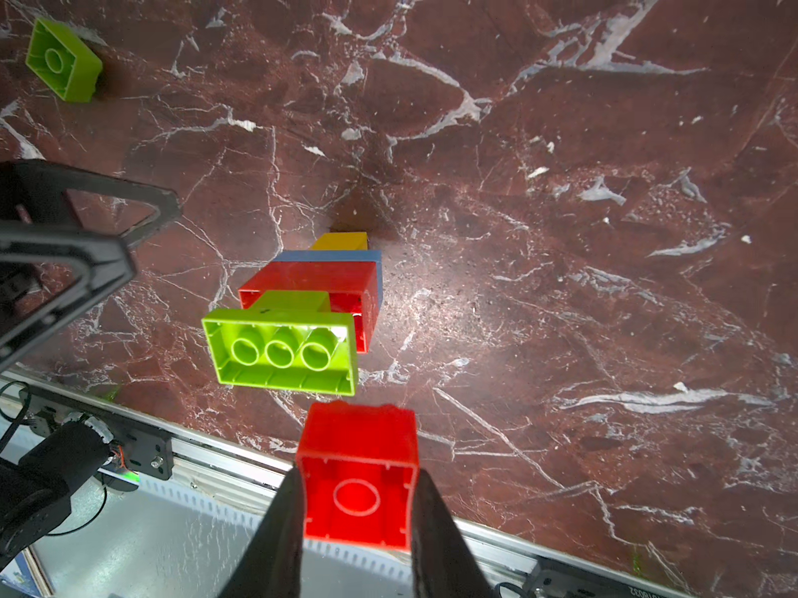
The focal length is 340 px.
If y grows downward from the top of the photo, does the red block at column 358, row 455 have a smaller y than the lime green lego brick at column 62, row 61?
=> No
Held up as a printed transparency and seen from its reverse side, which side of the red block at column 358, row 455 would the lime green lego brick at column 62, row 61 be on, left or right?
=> Right
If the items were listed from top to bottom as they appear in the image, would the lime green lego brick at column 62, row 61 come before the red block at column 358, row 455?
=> Yes
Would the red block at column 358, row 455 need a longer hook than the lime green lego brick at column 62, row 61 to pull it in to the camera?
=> No
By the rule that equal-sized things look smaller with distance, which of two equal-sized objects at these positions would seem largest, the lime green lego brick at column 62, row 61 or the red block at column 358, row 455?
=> The red block
